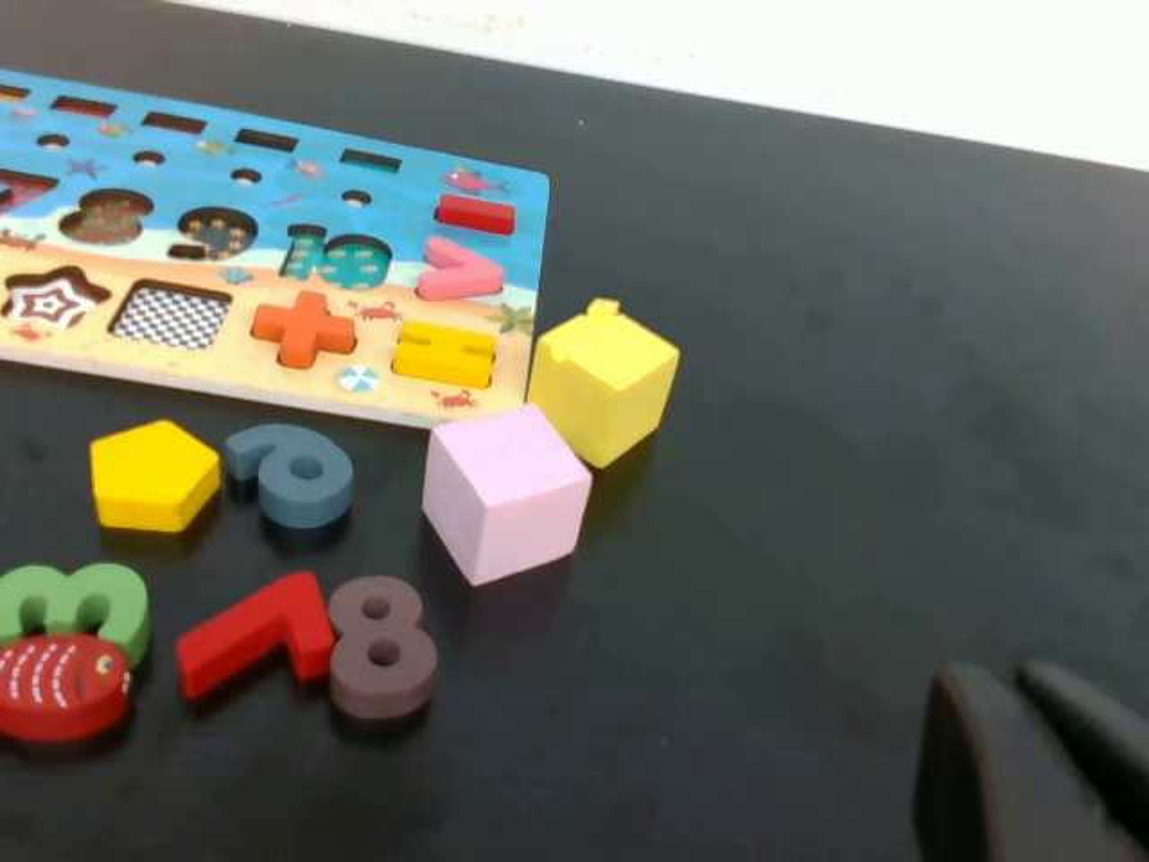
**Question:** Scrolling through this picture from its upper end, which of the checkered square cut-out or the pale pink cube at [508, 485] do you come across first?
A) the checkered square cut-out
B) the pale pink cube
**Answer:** A)

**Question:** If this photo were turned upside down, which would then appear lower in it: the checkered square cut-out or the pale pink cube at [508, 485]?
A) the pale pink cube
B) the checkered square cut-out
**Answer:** B)

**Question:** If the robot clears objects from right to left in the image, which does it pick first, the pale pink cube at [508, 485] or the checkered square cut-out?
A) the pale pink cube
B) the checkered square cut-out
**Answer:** A)

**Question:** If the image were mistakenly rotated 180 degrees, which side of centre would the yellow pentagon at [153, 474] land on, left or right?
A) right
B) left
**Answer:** A)

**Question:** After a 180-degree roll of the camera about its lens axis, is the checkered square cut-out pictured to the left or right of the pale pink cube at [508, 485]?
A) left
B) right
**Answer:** B)

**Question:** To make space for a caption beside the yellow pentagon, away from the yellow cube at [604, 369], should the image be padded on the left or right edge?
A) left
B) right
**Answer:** A)

